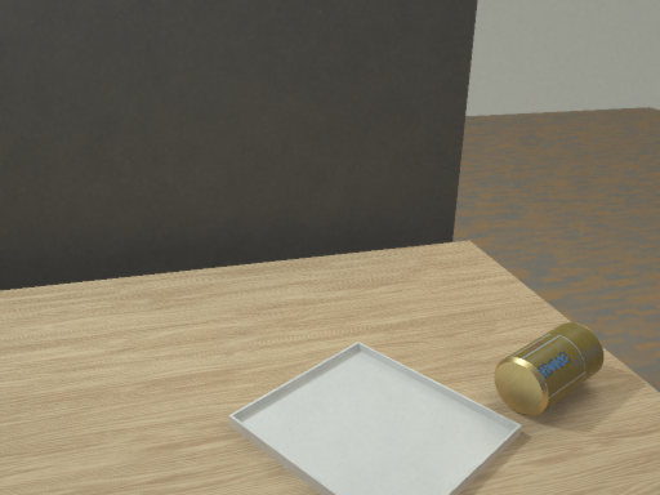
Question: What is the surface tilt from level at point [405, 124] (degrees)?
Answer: 90

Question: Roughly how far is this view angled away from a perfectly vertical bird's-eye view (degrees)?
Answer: 66

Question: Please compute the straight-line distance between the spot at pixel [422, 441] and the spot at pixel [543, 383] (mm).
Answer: 137

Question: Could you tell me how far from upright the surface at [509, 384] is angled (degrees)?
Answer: 0

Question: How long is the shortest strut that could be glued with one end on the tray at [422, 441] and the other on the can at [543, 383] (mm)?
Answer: 25

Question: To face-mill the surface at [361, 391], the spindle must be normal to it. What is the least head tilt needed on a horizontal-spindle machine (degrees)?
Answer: 90

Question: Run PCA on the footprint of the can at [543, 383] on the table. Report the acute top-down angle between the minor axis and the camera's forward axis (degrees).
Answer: 41

